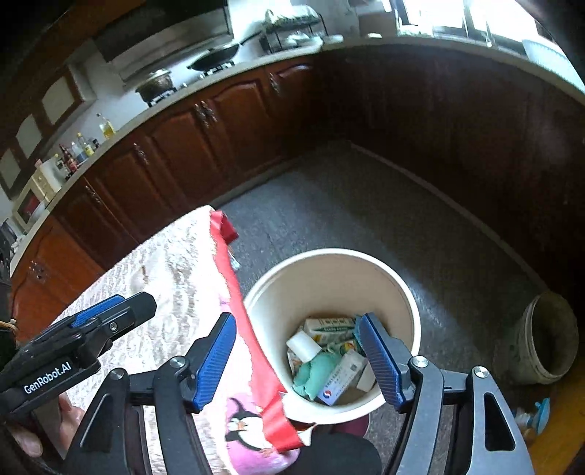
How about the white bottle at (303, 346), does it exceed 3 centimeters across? Yes.
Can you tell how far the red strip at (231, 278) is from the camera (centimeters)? Its depth is about 33.4 centimeters.
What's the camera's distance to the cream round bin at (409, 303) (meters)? 0.293 meters from the camera.
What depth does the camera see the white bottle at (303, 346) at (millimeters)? Around 433 millimeters.
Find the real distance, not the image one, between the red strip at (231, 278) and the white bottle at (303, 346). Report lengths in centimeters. Just about 21.0 centimeters.
